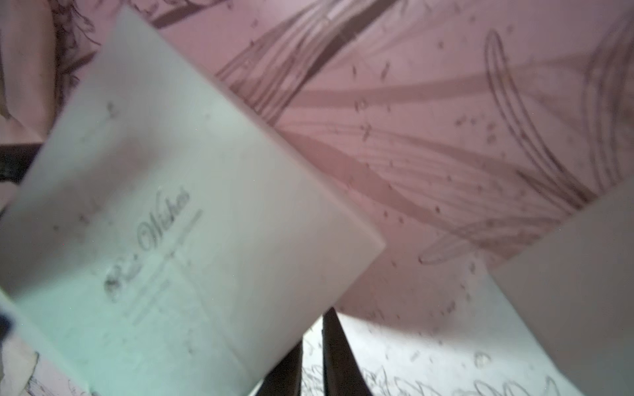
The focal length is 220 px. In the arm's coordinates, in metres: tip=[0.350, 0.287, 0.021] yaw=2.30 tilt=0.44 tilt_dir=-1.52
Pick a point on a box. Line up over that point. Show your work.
Box: at (172, 222)
Spot straight below the gripper: (320, 305)
Offset right in the picture ≈ -0.032 m
Offset up in the picture ≈ 0.047 m
Picture right, in the arm's axes = (cos(yaw), sin(yaw)) = (cos(2.30), sin(2.30)) = (-0.666, 0.746)
Picture up, in the arm's axes = (-sin(yaw), cos(yaw)) = (-0.746, -0.666)
Move = offset right * picture right + offset up * picture up = -0.032 * (-0.666, 0.746) + 0.047 * (-0.746, -0.666) = (-0.014, -0.055) m
Target = tip + move = (0.350, 0.287) + (-0.014, -0.055) = (0.336, 0.232) m
Distance to move = sqrt((-0.014)^2 + (-0.055)^2) = 0.057 m
Lined up to begin with (within 0.02 m)? 0.057 >= 0.02, so no
